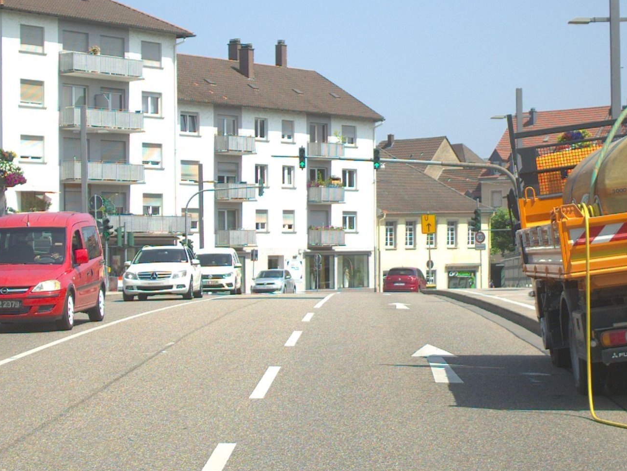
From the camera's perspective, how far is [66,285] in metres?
23.8

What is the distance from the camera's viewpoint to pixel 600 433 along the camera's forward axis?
11.8 meters

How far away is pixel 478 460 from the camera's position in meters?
10.4

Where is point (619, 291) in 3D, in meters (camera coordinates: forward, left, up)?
(13.33, -2.45, -0.44)

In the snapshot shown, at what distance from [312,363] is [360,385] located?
7.05 feet

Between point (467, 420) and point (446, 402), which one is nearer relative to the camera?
point (467, 420)

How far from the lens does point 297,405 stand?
13.3m

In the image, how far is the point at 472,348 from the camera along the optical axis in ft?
65.0

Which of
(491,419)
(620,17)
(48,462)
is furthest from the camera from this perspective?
(620,17)

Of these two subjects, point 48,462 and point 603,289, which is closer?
point 48,462

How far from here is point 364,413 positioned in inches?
506

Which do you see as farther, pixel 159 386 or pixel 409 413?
pixel 159 386

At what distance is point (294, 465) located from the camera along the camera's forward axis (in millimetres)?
10111

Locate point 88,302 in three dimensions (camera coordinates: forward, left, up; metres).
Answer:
(24.10, 3.28, -0.96)

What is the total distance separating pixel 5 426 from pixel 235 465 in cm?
267

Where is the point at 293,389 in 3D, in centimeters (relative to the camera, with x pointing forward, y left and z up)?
(1478, 18, -135)

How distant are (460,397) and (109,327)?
10.6 meters

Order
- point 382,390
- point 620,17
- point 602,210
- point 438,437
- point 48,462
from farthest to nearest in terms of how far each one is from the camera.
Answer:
point 620,17 > point 382,390 > point 602,210 > point 438,437 > point 48,462

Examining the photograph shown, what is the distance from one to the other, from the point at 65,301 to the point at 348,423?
39.6 feet

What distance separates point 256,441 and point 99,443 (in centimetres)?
106

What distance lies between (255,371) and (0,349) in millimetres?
4661

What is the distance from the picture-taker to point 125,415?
12.6 m

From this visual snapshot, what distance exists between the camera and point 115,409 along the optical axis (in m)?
13.0
